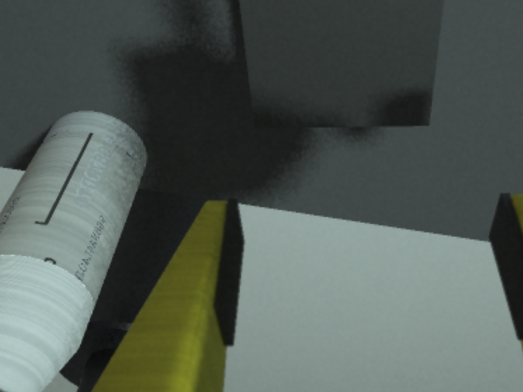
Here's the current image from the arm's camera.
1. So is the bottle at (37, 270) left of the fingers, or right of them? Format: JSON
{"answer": "left"}
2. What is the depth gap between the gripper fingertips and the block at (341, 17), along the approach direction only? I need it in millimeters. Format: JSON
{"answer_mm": 65}
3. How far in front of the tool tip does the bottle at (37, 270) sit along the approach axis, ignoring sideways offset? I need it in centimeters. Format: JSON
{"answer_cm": 3}
